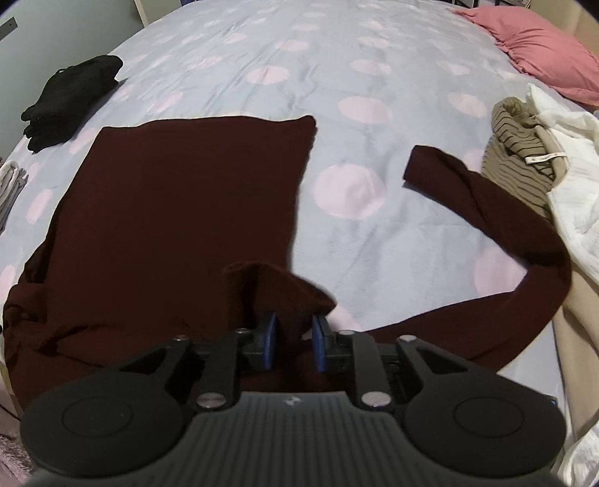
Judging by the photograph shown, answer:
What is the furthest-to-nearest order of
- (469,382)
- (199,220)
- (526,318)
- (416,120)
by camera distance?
(416,120) > (199,220) > (526,318) > (469,382)

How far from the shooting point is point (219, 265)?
240 millimetres

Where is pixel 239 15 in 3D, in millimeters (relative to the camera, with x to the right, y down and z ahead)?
(-174, -764, 652)

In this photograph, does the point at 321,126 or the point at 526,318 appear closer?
the point at 526,318

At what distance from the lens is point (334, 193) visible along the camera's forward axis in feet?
0.896

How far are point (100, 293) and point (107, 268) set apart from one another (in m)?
0.028

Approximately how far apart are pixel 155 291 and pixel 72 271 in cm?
13.5

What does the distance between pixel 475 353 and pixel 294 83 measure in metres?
0.423

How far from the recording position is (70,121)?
381 millimetres

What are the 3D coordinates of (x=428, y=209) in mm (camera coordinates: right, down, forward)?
(134, -42, 255)

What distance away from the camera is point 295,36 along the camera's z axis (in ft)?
1.624

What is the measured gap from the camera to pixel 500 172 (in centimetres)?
26.1

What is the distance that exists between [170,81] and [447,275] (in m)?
0.570

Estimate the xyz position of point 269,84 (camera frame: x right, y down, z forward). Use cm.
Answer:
(-3.8, -26.3, 38.4)

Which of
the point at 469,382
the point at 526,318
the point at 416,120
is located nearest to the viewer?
the point at 469,382

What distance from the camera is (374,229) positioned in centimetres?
25.1

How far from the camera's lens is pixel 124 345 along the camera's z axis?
0.697 ft

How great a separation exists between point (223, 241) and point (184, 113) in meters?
0.258

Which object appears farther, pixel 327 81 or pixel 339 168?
pixel 327 81

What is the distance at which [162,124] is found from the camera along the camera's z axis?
0.353m

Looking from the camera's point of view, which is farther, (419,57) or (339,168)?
(419,57)

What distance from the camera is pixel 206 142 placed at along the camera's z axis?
1.047 ft

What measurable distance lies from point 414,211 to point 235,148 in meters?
0.211
